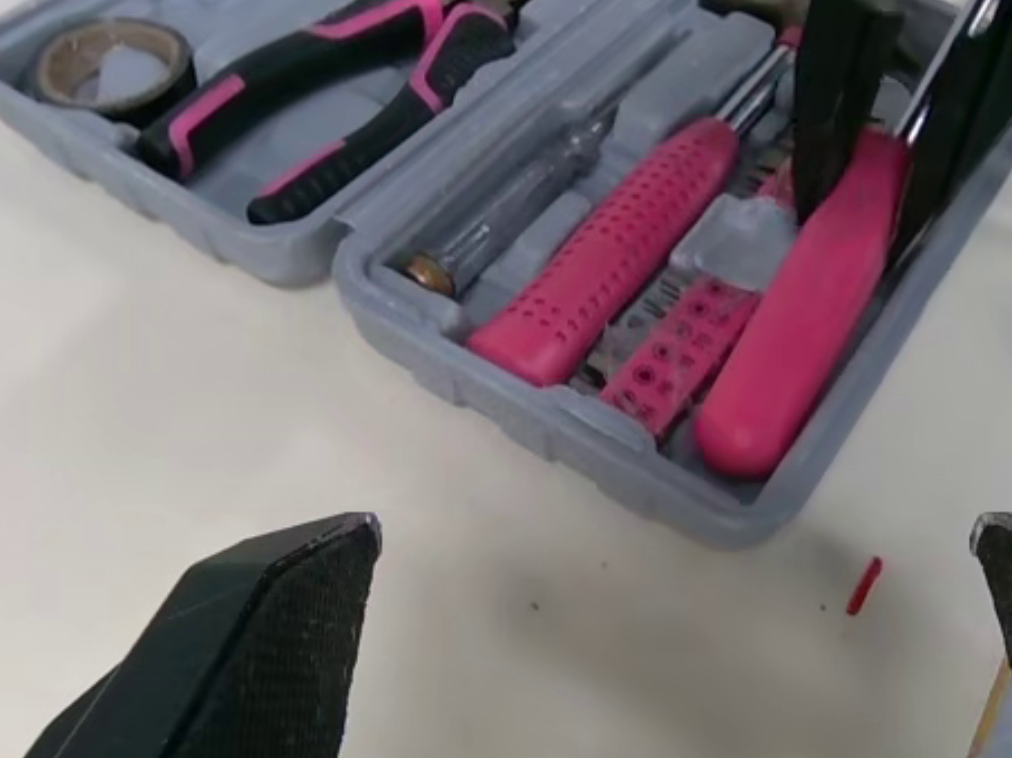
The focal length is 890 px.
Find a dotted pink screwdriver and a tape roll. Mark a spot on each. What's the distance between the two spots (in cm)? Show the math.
Dotted pink screwdriver: pixel (608, 253), depth ≈ 21.0 cm
Tape roll: pixel (112, 57), depth ≈ 24.5 cm
Offset in the image plane ≈ 15.2 cm
Depth offset = 24.5 - 21.0 = 3.5 cm
Straight-line distance = √(offset in the image plane² + depth offset²) = √(15.2² + 3.5²) = 15.6 cm
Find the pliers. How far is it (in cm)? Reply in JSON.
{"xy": [289, 68], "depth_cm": 24.0}
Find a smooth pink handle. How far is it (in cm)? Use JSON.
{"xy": [809, 300], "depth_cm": 19.7}
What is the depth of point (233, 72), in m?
0.23
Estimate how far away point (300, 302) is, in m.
0.22
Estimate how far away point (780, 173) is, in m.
0.23
